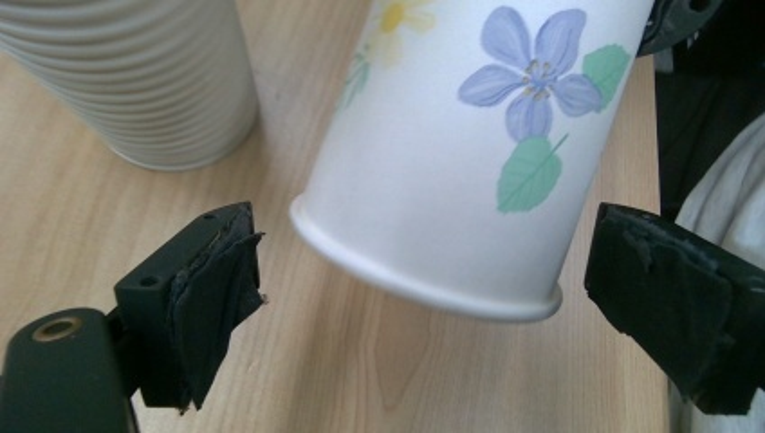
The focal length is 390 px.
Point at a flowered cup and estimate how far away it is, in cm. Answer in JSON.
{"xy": [439, 202], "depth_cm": 7.2}
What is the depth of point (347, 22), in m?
0.213
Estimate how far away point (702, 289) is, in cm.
6.8
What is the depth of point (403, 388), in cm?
16.1
